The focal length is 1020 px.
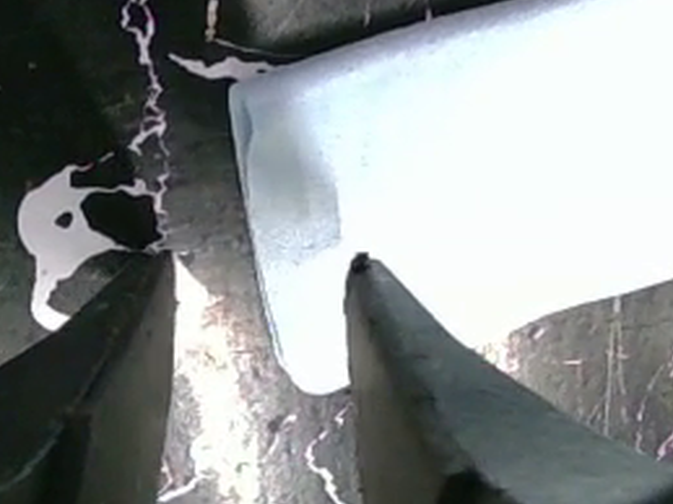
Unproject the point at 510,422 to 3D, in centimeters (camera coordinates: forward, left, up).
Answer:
(8.9, -1.5, -1.4)

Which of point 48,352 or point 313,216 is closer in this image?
point 48,352

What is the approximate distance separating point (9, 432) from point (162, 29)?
6.4 centimetres

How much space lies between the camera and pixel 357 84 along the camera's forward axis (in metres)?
0.14

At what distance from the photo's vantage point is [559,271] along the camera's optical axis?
184mm

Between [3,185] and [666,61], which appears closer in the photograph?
[3,185]

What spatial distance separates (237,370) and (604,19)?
0.08 m

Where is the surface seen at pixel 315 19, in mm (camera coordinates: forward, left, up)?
(137, 3, 32)

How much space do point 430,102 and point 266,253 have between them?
0.111 ft

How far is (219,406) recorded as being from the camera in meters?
0.17

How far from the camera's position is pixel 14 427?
84 mm

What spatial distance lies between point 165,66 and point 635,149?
0.274 feet

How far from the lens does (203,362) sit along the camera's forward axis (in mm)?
168

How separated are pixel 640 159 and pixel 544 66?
1.21 inches

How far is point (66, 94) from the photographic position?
13.0 cm

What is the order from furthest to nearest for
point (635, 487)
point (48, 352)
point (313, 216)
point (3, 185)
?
point (313, 216) > point (3, 185) > point (48, 352) > point (635, 487)

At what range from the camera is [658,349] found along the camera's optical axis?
8.30 inches

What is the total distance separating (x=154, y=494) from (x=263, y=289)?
0.04 metres

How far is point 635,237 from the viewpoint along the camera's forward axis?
0.19 metres

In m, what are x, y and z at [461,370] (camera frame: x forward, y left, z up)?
(0.103, -0.012, -0.011)

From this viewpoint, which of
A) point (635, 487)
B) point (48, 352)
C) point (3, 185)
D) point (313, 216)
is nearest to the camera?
point (635, 487)

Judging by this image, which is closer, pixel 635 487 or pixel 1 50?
pixel 635 487

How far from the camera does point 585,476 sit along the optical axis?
0.07 meters
